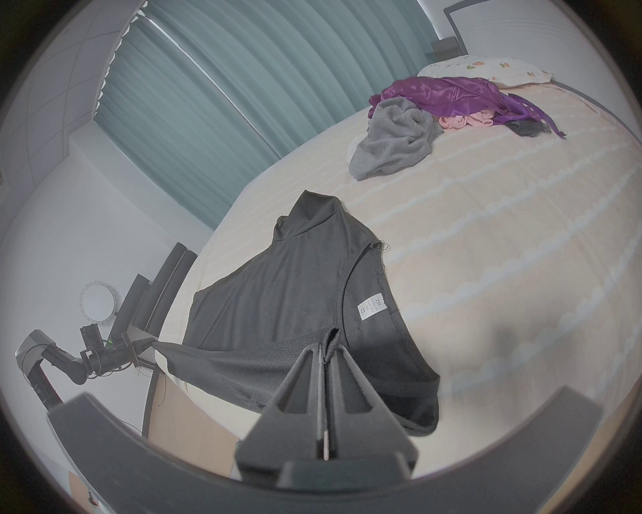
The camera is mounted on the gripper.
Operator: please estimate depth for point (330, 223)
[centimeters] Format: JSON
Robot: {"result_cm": 32.3}
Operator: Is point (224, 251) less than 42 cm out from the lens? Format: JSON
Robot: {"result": false}
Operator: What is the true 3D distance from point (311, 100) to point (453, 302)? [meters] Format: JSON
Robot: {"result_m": 1.619}
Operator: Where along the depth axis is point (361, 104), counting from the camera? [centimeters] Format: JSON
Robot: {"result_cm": 109.1}
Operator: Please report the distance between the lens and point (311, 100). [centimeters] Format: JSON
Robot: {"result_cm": 109.3}
